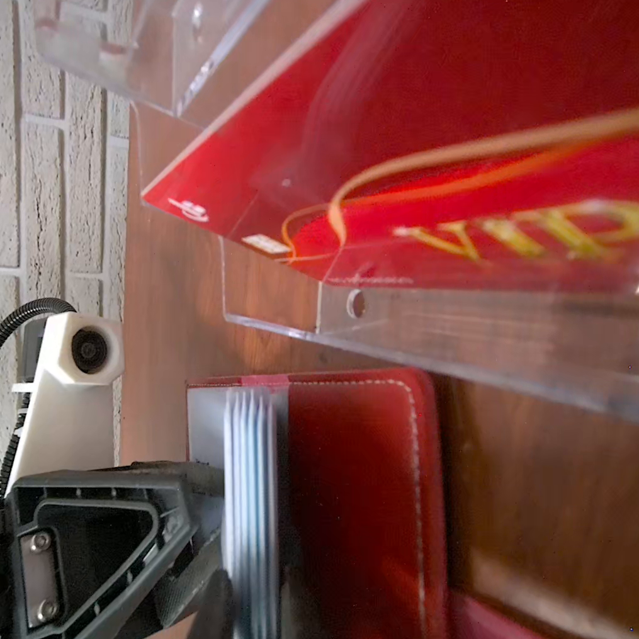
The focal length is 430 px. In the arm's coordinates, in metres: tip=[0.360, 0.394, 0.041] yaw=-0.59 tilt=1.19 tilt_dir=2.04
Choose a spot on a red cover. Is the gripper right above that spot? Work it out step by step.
Red cover: at (356, 504)
Going straight down, the gripper lands at: (329, 572)
Gap right in the image ~ 0.011 m
Gap up in the image ~ 0.018 m
Image right, in the arm's axes = (cos(yaw), sin(yaw)) = (cos(-0.59), sin(-0.59)) = (0.831, -0.556)
Image up, in the arm's axes = (-sin(yaw), cos(yaw)) = (0.556, 0.831)
Move = gap right * image right + gap up * image up = 0.011 * (0.831, -0.556) + 0.018 * (0.556, 0.831) = (0.019, 0.009) m
Target = tip + move = (0.360, 0.394) + (0.019, 0.009) = (0.379, 0.403) m
Length of the move = sqrt(0.019**2 + 0.009**2) = 0.021 m
Lined up (within 0.02 m)? 0.021 >= 0.02, so no
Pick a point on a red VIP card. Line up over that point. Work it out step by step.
Red VIP card: at (526, 198)
Going straight down, the gripper lands at: (329, 572)
Gap right in the image ~ 0.056 m
Gap up in the image ~ 0.067 m
Image right, in the arm's axes = (cos(yaw), sin(yaw)) = (cos(-0.59), sin(-0.59)) = (0.831, -0.556)
Image up, in the arm's axes = (-sin(yaw), cos(yaw)) = (0.556, 0.831)
Move = gap right * image right + gap up * image up = 0.056 * (0.831, -0.556) + 0.067 * (0.556, 0.831) = (0.084, 0.025) m
Target = tip + move = (0.360, 0.394) + (0.084, 0.025) = (0.444, 0.419) m
Length of the move = sqrt(0.084**2 + 0.025**2) = 0.088 m
Already lined up (within 0.02 m)? 0.088 >= 0.02, so no
